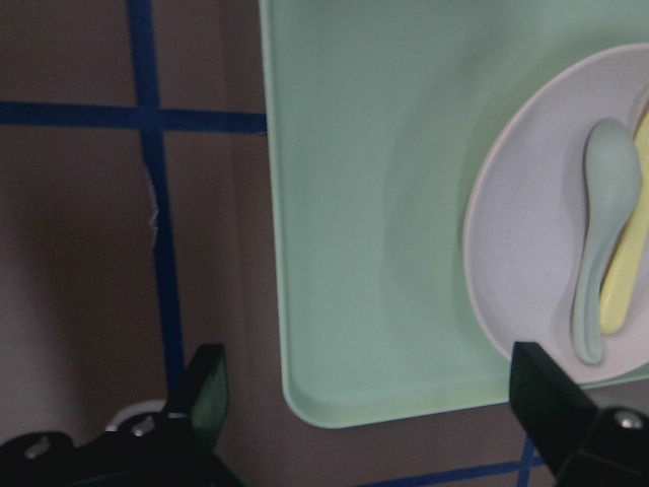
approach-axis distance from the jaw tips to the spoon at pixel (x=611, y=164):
13 cm
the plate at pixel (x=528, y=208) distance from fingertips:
16 cm
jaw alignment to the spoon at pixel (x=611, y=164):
15 cm right, 6 cm up
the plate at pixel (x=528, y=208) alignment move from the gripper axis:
10 cm right, 3 cm up
